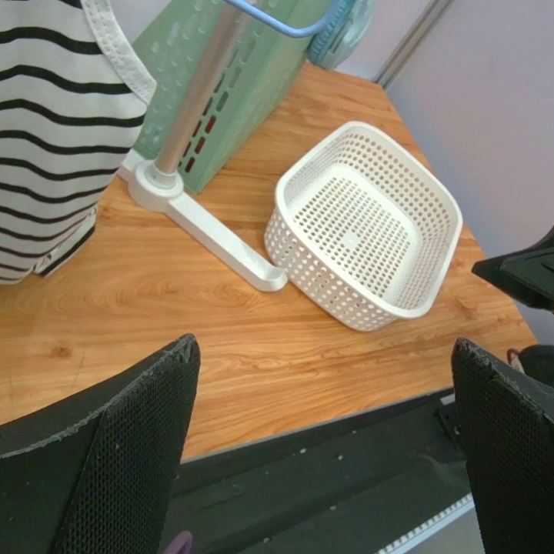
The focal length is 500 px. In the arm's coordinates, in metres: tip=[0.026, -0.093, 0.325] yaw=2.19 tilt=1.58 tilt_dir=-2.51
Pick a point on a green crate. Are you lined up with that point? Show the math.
Green crate: pixel (269, 55)
Where the gripper would land if lowered vertically: (90, 553)
Error right in the image ≈ 0.000 m
Error up in the image ≈ 0.400 m
Image right, in the arm's axes = (cos(yaw), sin(yaw)) = (cos(2.19), sin(2.19)) = (-0.580, 0.814)
Image up, in the arm's axes = (-sin(yaw), cos(yaw)) = (-0.814, -0.580)
Move = error right × image right + error up × image up = 0.000 × (-0.580, 0.814) + 0.400 × (-0.814, -0.580) = (-0.326, -0.232) m
Target = tip + move = (0.026, -0.093) + (-0.326, -0.232) = (-0.300, -0.325) m
Distance to move = √((-0.326)² + (-0.232)²) = 0.400 m
Lined up (within 0.02 m)? 0.400 ≥ 0.02, so no
